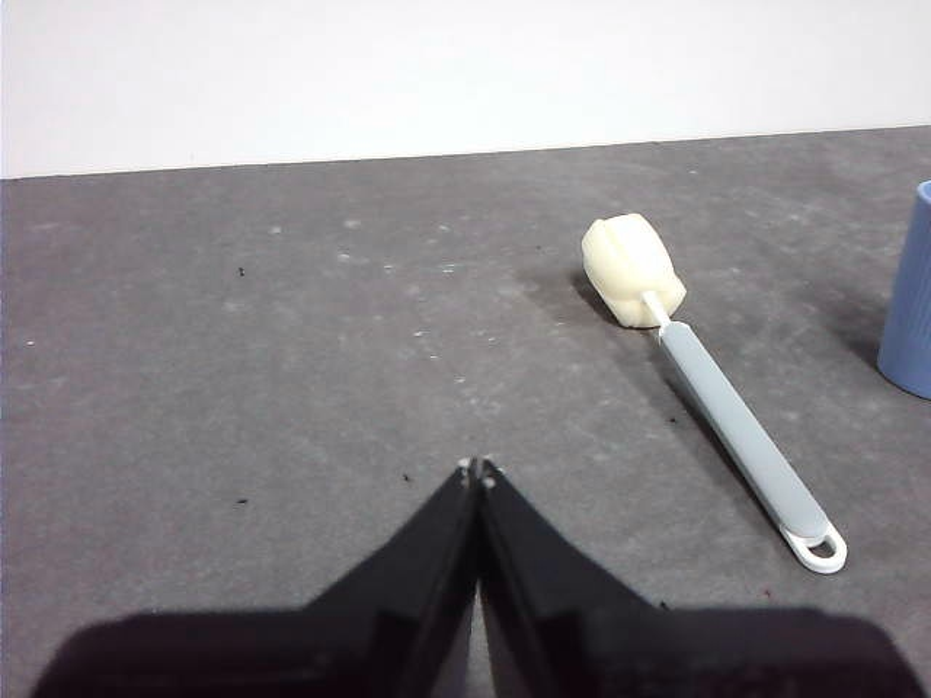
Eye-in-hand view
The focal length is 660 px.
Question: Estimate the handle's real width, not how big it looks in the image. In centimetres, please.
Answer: roughly 2.0 cm

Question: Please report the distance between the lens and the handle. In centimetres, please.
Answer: Its depth is about 27.6 cm.

